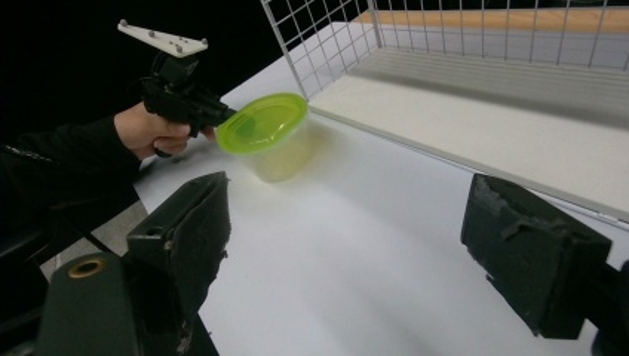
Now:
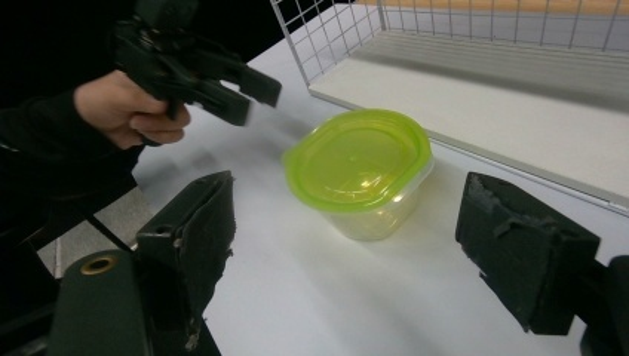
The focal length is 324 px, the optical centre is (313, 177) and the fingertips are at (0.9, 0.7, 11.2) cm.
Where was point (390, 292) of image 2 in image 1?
[388, 296]
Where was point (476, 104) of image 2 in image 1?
[470, 119]
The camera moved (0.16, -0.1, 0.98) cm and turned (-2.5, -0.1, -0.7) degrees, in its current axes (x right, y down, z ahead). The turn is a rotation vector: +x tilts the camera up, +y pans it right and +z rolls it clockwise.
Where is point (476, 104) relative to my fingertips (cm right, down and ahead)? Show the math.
In image 1: (470, 119)
Lens distortion: small
With the camera's turn undone = (470, 119) rotated by (2.5, 0.1, 0.7) degrees = (473, 106)
Parallax in x = 473 − 476 = -3 px, too small to triangulate
Depth by eye ≈ 29.8 cm
Right of the camera = (x − centre x) × depth ÷ focal length = (476 − 313) × 29.8 ÷ 324 = 15.0 cm
Down from the camera = (y − centre y) × depth ÷ focal length = (104 − 177) × 29.8 ÷ 324 = -6.7 cm
Offset = (right, down, depth) − fingertips = (15.0, -6.7, 29.8) − (0.9, 0.7, 11.2) = (14.1, -7.4, 18.6) cm
Between the fingers? no
